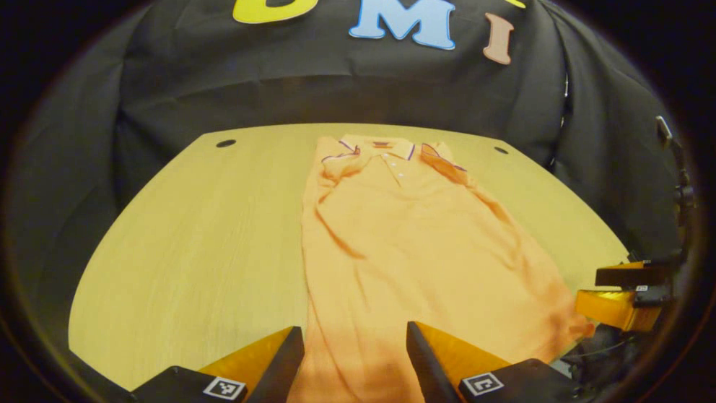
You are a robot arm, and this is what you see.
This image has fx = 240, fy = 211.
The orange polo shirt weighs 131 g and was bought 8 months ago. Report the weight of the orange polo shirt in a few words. 131 g
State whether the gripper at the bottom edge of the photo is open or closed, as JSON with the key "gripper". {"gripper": "open"}
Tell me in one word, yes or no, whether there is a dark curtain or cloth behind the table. Yes
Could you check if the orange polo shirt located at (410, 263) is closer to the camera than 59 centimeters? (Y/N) Y.
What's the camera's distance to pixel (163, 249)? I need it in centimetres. About 22 centimeters from the camera.
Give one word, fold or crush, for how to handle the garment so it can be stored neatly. Fold
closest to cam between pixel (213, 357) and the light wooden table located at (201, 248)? It looks like pixel (213, 357) is nearer.
